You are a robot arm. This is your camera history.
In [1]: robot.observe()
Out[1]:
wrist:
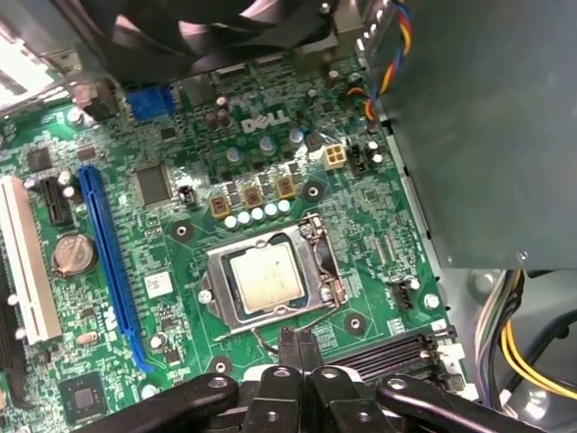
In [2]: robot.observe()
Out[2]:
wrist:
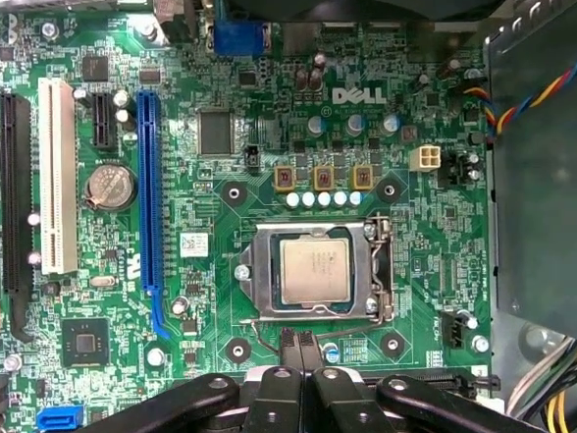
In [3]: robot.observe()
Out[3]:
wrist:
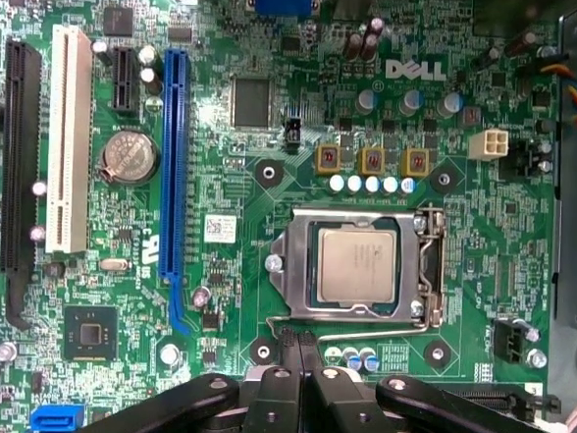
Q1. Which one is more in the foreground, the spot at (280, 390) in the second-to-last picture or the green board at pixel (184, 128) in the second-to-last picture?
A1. spot at (280, 390) in the second-to-last picture

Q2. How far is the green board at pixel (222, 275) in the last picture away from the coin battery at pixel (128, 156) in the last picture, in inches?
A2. 2.4

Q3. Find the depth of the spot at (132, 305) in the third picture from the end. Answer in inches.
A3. 7.9

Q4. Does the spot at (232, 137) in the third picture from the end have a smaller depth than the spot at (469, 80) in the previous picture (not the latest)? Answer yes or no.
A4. No

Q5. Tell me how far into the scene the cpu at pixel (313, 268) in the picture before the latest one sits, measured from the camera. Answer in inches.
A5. 7.2

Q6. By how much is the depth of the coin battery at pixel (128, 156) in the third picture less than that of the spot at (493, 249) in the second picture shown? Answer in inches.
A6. 1.8

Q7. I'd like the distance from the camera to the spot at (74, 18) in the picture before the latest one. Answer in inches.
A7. 7.3

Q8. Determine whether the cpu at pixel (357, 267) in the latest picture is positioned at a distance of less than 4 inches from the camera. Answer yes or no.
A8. No

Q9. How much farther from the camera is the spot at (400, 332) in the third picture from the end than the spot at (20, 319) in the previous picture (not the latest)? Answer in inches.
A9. 1.8

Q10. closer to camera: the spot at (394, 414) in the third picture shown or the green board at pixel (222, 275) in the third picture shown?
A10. spot at (394, 414) in the third picture shown

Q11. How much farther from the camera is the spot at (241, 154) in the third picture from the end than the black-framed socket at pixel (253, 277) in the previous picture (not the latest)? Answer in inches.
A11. 1.2

